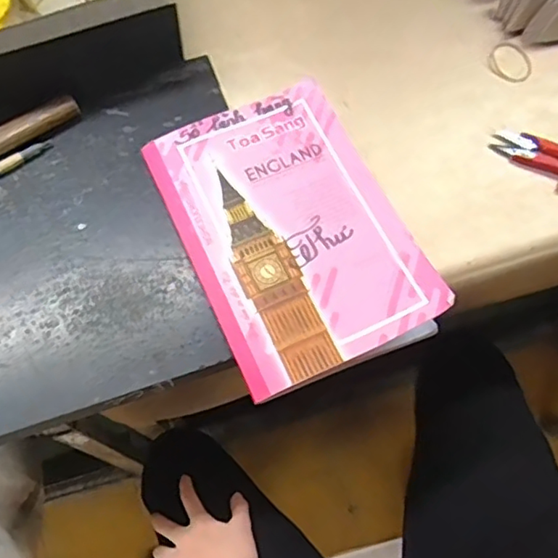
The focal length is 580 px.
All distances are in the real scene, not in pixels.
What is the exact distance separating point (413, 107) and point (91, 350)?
0.390 metres

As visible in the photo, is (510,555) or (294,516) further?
(294,516)

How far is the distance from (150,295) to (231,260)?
0.074 metres

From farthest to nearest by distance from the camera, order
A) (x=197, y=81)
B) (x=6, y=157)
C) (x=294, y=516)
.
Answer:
(x=294, y=516)
(x=197, y=81)
(x=6, y=157)

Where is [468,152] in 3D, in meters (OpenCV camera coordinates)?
(0.177, -0.118, 0.570)

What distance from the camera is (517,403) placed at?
2.114 feet

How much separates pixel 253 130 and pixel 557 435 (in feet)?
2.750

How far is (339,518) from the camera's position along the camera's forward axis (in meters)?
1.090

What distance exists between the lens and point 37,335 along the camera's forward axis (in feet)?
1.491

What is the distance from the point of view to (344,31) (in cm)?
63.2

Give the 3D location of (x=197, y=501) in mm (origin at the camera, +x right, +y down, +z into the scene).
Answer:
(-87, 238, 599)

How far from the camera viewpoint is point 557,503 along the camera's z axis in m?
0.575

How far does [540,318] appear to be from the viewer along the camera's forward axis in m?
1.175

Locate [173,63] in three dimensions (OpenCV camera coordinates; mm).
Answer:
(-101, -205, 566)

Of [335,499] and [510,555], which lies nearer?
[510,555]

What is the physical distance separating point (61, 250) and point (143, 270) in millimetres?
74

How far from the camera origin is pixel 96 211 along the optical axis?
50.6 cm

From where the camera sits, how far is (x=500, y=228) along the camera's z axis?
540 mm

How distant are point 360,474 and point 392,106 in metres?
0.745

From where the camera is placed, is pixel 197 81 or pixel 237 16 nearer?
pixel 197 81

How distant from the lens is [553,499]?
57.7 cm

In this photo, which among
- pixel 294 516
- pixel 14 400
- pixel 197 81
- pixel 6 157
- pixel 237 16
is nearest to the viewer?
pixel 14 400

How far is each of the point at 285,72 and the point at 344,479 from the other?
78.7 centimetres
